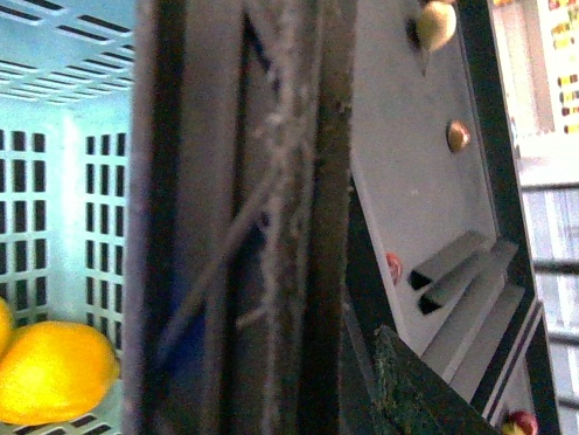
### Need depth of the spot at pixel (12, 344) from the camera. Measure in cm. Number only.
28.0

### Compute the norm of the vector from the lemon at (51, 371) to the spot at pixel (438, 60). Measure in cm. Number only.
101.7

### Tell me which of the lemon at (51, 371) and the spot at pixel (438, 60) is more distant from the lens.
spot at pixel (438, 60)

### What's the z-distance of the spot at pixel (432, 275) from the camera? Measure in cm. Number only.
93.2

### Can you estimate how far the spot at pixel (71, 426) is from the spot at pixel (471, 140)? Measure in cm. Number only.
111.4

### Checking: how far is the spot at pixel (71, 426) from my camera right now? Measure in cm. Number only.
29.7

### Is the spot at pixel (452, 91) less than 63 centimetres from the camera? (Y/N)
N

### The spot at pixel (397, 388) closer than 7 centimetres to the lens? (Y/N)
N

